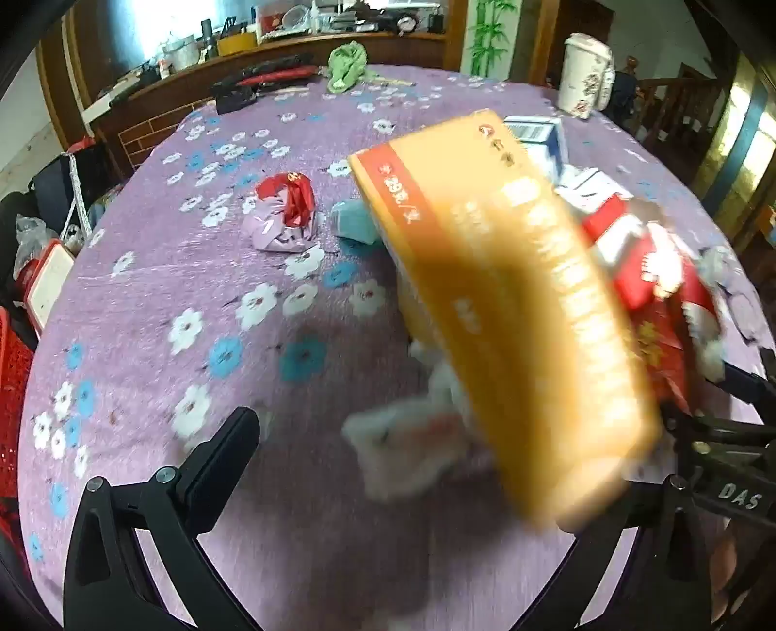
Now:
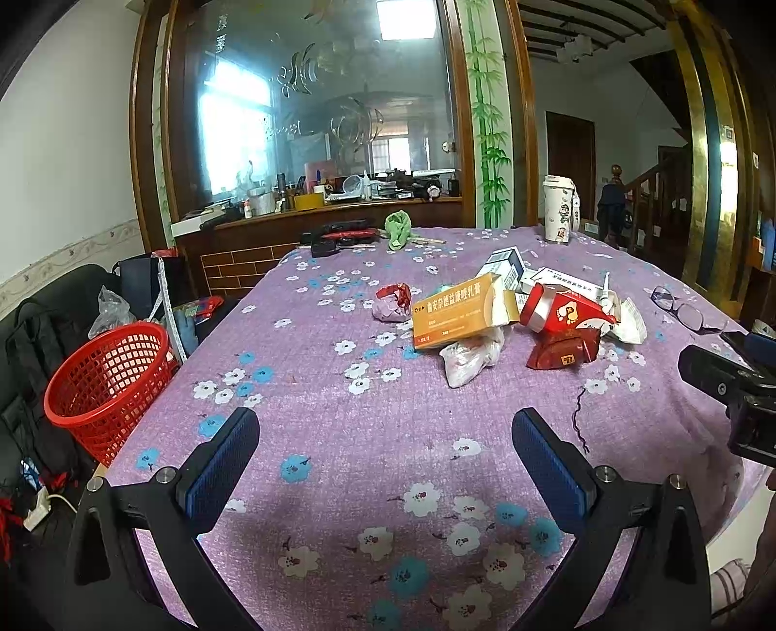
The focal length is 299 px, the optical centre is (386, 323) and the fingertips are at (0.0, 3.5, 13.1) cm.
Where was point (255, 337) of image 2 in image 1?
[88, 303]
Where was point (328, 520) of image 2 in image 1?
out of view
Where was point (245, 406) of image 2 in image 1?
[77, 471]
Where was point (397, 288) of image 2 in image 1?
[288, 182]
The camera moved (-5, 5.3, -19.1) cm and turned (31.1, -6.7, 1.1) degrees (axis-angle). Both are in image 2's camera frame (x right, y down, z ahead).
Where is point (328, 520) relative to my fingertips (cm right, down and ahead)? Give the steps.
In image 1: out of view, so can't triangulate
Depth by eye ~ 14.4 cm
Right of the camera ~ -3.4 cm
Down from the camera ~ 11.5 cm
From the fingertips = (right, down, depth) - fingertips = (-3.4, 11.5, 14.4) - (0.0, 3.5, 13.1) = (-3.4, 8.0, 1.3) cm
Between the fingers? no
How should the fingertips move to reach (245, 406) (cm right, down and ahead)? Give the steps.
In image 1: (77, 471)
Lens distortion: too large to triangulate
Depth by eye ~ 23.6 cm
Right of the camera ~ -12.4 cm
Down from the camera ~ 7.3 cm
From the fingertips = (right, down, depth) - fingertips = (-12.4, 7.3, 23.6) - (0.0, 3.5, 13.1) = (-12.4, 3.8, 10.5) cm
Between the fingers? no
